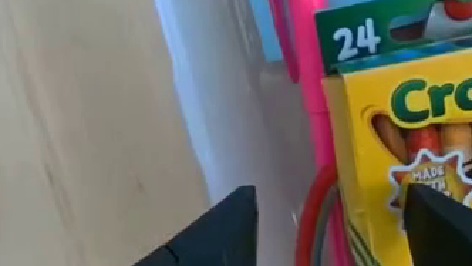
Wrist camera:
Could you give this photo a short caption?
Crayons in a clear container
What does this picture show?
A yellow and green crayon box sits among pink and red items in what looks like a clear plastic container on a light wood-look surface, with dark gripper fingers at the bottom edge.
If the end effector travels 0.021 metres straight along where it's pointed, does it stop short of the point at (307,22)?
Yes.
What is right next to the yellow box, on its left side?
A bright pink, long thin object is right beside it.
